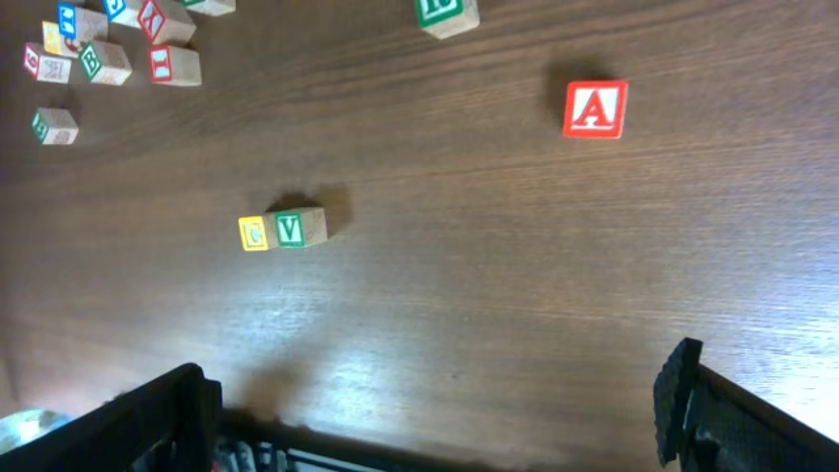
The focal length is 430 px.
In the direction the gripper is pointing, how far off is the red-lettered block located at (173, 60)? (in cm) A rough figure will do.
34 cm
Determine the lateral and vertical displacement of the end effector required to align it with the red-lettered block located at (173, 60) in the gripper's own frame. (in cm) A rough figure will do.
22 cm left, 6 cm up
